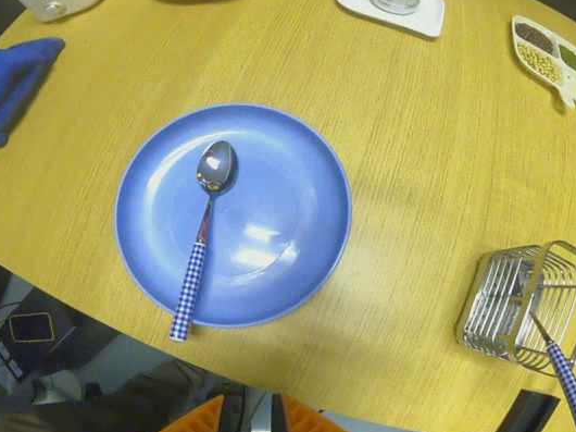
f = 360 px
- Planning a pinch grasp: is the blue plate at <291, 183> narrower than the 30 centimetres finger gap? Yes or no?
- yes
- Estimate depth: the tabletop at <443, 149>.
- 29.5 centimetres
- Q: distance between the tabletop at <443, 149> and the blue plate at <291, 183>?
- 15.8 centimetres
